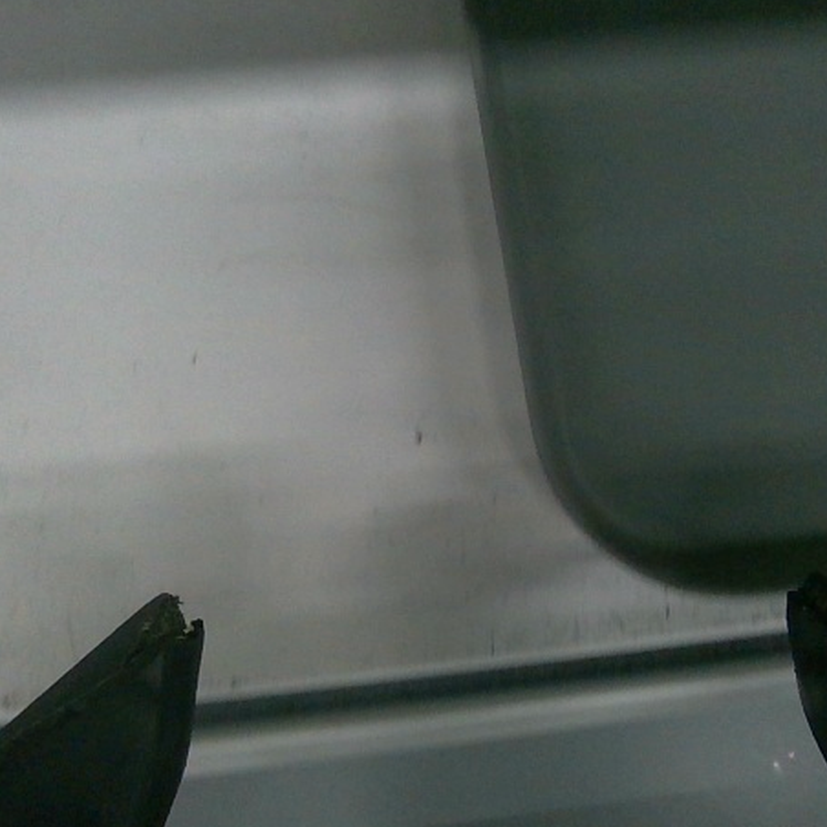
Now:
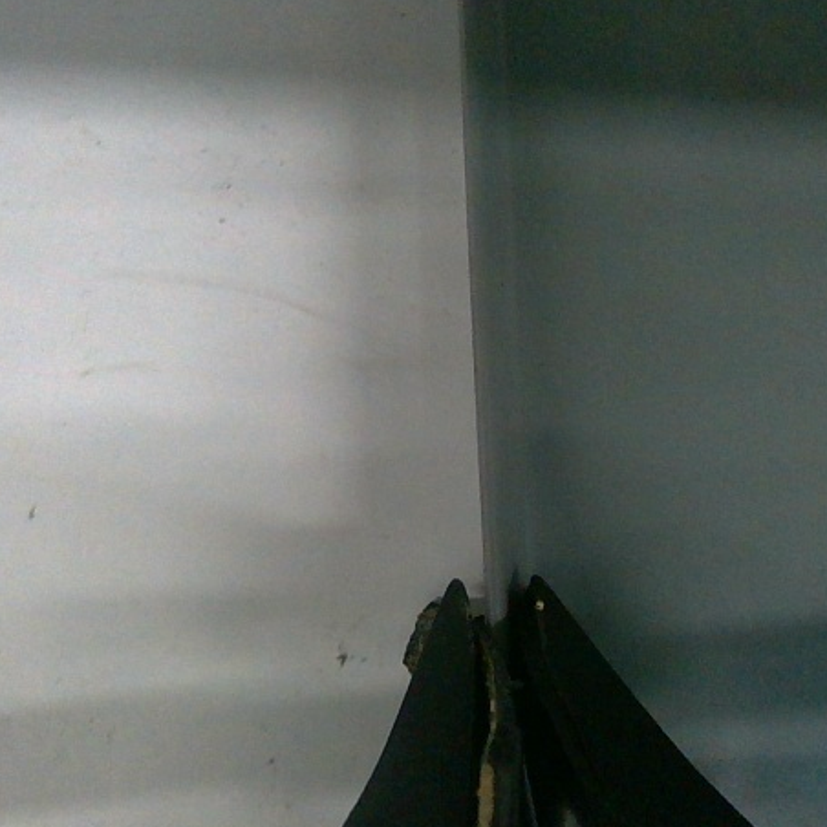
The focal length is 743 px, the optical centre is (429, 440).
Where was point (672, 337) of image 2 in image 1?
[637, 205]
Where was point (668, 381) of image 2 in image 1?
[638, 231]
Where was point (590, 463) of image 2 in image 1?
[590, 287]
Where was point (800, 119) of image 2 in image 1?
[711, 61]
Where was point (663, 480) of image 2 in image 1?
[642, 292]
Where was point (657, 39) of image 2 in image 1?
[603, 23]
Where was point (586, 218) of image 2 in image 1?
[568, 139]
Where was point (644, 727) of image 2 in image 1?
on the gripper
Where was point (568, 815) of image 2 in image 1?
on the gripper
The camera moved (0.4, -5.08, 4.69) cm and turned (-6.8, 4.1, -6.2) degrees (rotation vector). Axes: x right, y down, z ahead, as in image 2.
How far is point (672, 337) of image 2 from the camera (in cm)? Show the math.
In image 1: (637, 205)
Lens distortion: small
Corrected for the turn = (637, 205) rotated by (6.8, -4.1, 6.2) degrees = (618, 132)
Shift in y = 132 - 337 = -205 px
Pixels from centre = 132 - 440 = -308 px
Depth = (focal length · move down - pixels from centre · move ahead) / shift = (743 · (-5.08) - (-308) · 4.69) / (-205) = (-3774.44 - (-1444.52)) / (-205) = -2329.92 / (-205) = 11.4 cm
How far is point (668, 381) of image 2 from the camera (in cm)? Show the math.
In image 1: (638, 231)
Lens distortion: small
Corrected for the turn = (638, 231) rotated by (6.8, -4.1, 6.2) degrees = (615, 159)
Shift in y = 159 - 381 = -222 px
Pixels from centre = 159 - 440 = -281 px
Depth = (focal length · move down - pixels from centre · move ahead) / shift = (743 · (-5.08) - (-281) · 4.69) / (-222) = (-3774.44 - (-1317.89)) / (-222) = -2456.55 / (-222) = 11.1 cm
